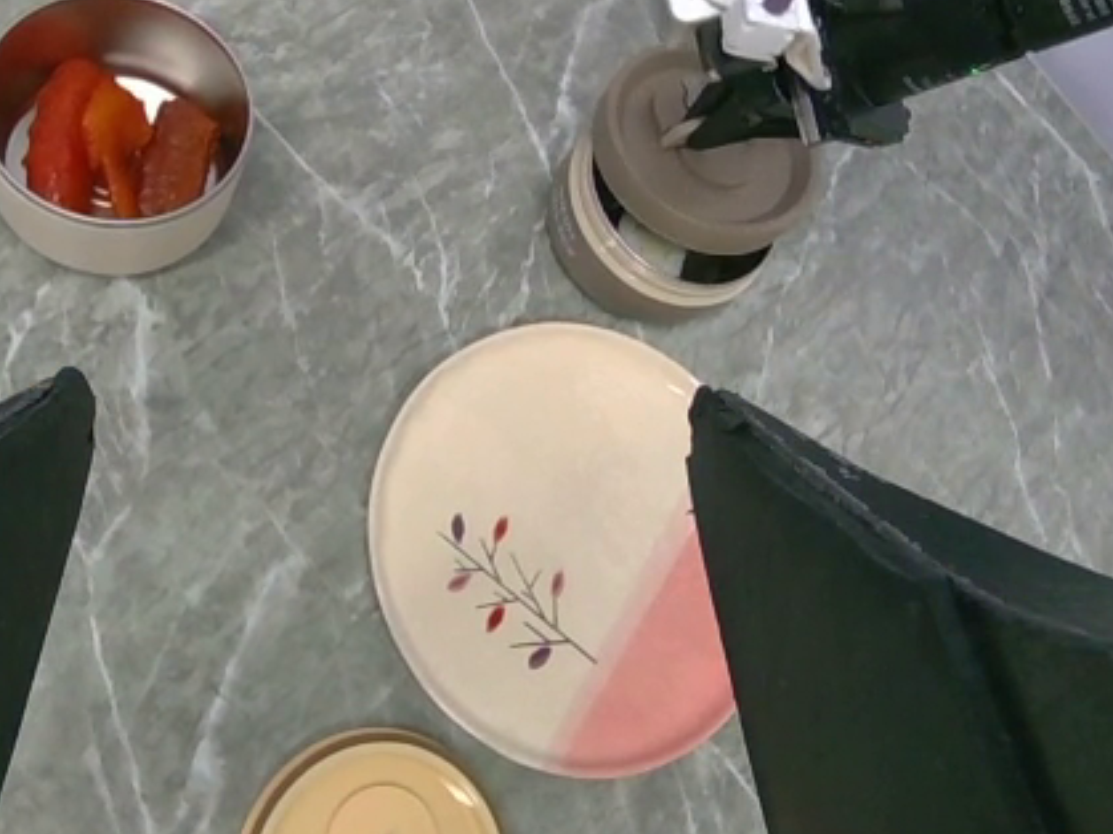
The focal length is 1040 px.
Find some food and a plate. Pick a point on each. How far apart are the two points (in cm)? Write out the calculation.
Food: pixel (187, 136), depth ≈ 48.3 cm
Plate: pixel (543, 588), depth ≈ 47.7 cm
Difference in the image plane ≈ 26.5 cm
Depth difference = 48.3 - 47.7 = 0.6 cm
Distance = √(difference in the image plane² + depth difference²) = √(26.5² + 0.6²) = 26.5 cm
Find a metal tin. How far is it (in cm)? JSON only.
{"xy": [158, 49], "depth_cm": 48.7}
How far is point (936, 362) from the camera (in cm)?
60.9
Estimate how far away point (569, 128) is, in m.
0.59
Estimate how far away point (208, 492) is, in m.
0.46
